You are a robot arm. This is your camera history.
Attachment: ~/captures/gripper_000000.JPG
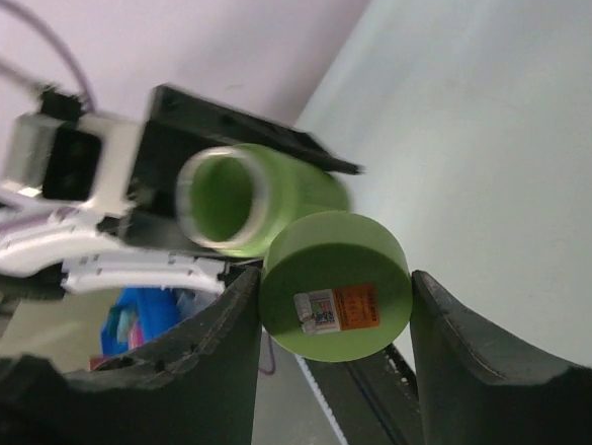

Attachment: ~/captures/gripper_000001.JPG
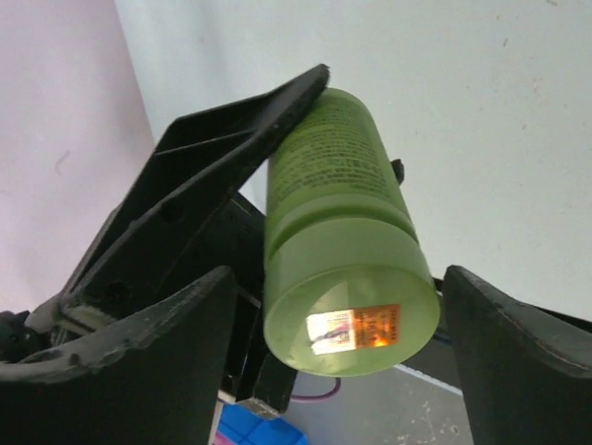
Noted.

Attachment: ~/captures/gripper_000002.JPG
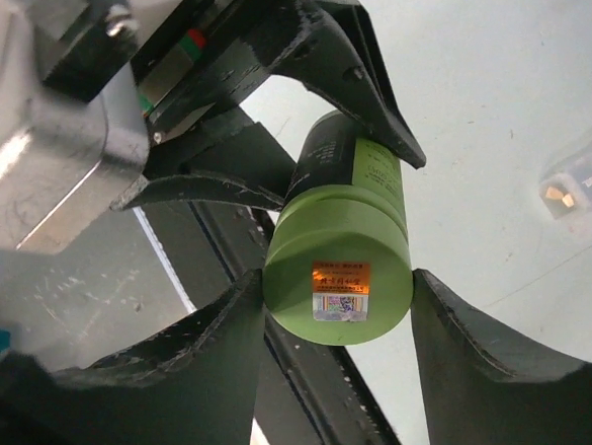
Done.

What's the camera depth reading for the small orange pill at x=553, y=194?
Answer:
around 14.2 inches
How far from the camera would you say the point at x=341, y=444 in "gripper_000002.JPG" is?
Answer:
around 17.4 inches
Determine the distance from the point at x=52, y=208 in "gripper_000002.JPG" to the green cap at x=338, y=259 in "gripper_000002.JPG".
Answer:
around 2.9 inches
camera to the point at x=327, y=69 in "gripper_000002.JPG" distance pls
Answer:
around 5.5 inches
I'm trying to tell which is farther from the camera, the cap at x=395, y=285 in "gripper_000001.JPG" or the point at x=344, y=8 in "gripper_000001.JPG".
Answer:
the point at x=344, y=8 in "gripper_000001.JPG"
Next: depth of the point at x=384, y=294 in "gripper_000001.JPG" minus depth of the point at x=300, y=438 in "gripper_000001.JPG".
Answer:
around -25.1 inches
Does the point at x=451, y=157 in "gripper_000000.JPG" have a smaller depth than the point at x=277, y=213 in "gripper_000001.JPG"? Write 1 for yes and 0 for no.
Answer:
0
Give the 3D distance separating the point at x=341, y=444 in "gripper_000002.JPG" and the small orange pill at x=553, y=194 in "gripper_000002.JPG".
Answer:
around 12.6 inches
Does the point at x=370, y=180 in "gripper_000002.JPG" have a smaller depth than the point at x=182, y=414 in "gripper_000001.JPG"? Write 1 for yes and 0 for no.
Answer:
0
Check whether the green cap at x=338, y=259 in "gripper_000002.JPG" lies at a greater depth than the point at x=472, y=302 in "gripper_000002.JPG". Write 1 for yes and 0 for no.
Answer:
0
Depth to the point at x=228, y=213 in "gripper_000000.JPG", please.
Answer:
around 7.7 inches
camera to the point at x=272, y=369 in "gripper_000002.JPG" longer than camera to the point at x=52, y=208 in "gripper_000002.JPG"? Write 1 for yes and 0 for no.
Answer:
1
